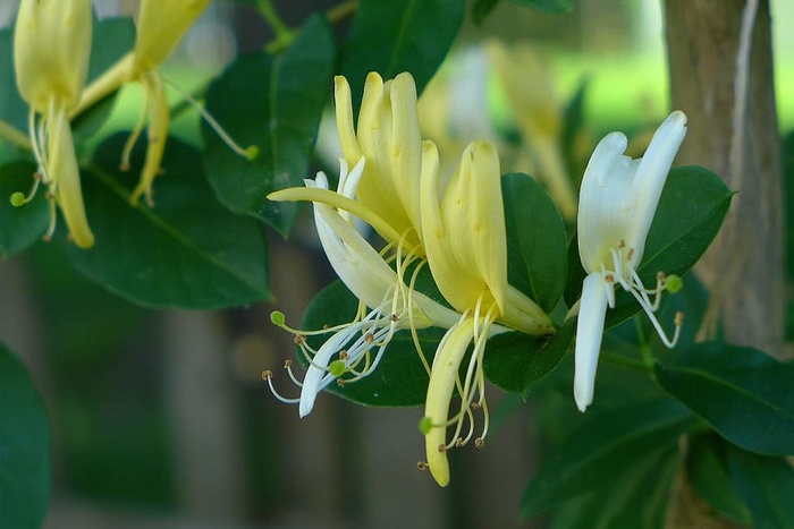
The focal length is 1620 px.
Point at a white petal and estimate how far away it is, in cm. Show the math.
Position in the image: (653, 178)
Opposite edges: (632, 261), (676, 110)
Size in the image = sqrt((676 - 632)^2 + (261 - 110)^2) = 157 px
Physical size ≈ 1.7 cm
Distance = focal length * physical size / size in the image = 1620 * 1.7 / 157 = 17.5 cm
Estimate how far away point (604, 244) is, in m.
0.177
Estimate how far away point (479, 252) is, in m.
0.172
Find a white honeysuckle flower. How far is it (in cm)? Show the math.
Position in the image: (619, 238)
Opposite edges: (581, 410), (672, 113)
Size in the image = sqrt((672 - 581)^2 + (410 - 113)^2) = 311 px
Physical size ≈ 3.4 cm
Distance = focal length * physical size / size in the image = 1620 * 3.4 / 311 = 17.7 cm
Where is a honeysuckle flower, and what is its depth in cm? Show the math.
Position in the image: (467, 291)
Opposite edges: (444, 485), (474, 142)
Size in the image = sqrt((474 - 444)^2 + (485 - 142)^2) = 344 px
Physical size ≈ 3.7 cm
Distance = focal length * physical size / size in the image = 1620 * 3.7 / 344 = 17.4 cm
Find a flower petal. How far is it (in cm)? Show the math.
Position in the image: (589, 338)
Opposite edges: (582, 411), (596, 272)
Size in the image = sqrt((596 - 582)^2 + (411 - 272)^2) = 140 px
Physical size ≈ 1.5 cm
Distance = focal length * physical size / size in the image = 1620 * 1.5 / 140 = 17.4 cm
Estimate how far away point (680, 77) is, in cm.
23.7
